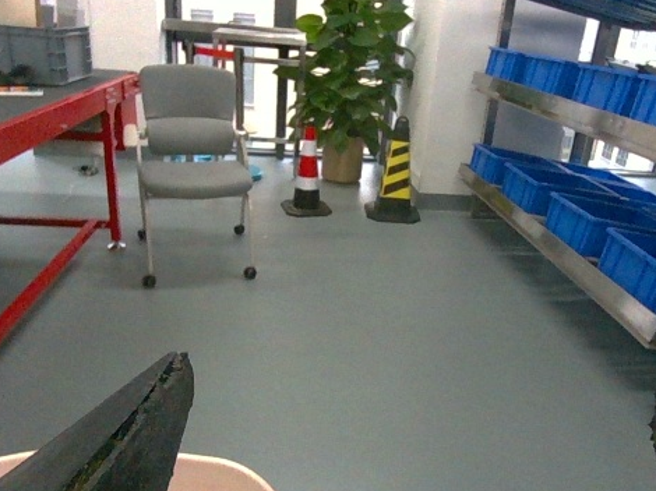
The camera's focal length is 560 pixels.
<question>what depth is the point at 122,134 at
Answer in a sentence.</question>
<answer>The estimated depth of the point at 122,134 from the camera is 2.81 meters.</answer>
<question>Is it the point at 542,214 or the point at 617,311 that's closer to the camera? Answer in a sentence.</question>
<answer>Of the point at 542,214 and the point at 617,311, the shallower in depth is the point at 617,311.</answer>
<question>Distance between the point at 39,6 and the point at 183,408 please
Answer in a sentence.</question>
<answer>The distance from the point at 39,6 to the point at 183,408 is 2.61 meters.</answer>
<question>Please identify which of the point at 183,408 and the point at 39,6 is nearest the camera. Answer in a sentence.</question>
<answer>Comparing how far the point at 183,408 and the point at 39,6 are from the camera, the nearer is the point at 183,408.</answer>
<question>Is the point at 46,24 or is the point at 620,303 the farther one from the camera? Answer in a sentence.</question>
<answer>Measured from the camera, the farther of the point at 46,24 and the point at 620,303 is the point at 46,24.</answer>
